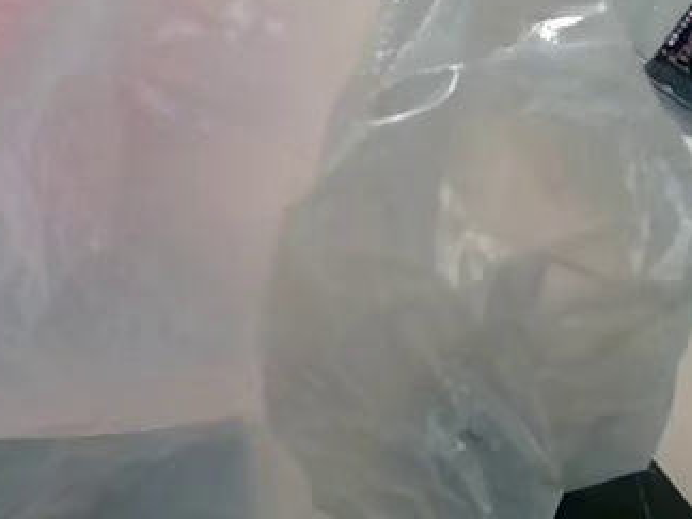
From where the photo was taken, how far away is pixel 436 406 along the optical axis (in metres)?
0.061

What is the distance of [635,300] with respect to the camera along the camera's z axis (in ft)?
0.210

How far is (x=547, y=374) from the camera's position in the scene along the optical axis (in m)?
0.062

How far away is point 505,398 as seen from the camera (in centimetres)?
6.1

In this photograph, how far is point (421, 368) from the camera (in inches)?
2.44

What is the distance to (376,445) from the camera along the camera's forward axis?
0.204ft

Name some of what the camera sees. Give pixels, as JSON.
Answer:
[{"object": "film", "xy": [458, 357]}]

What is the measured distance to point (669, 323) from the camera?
2.57 inches
